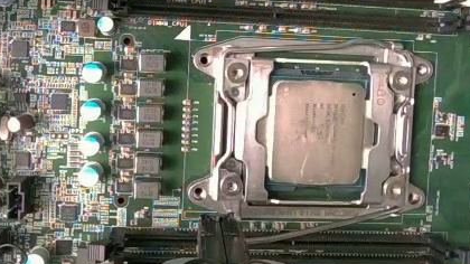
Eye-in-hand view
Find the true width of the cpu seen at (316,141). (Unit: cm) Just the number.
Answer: 4.1
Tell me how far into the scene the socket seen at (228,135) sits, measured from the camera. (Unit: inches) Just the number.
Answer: 7.2
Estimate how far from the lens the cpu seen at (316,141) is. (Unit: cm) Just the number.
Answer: 18.4
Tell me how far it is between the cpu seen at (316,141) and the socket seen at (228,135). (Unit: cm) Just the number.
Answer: 3.6
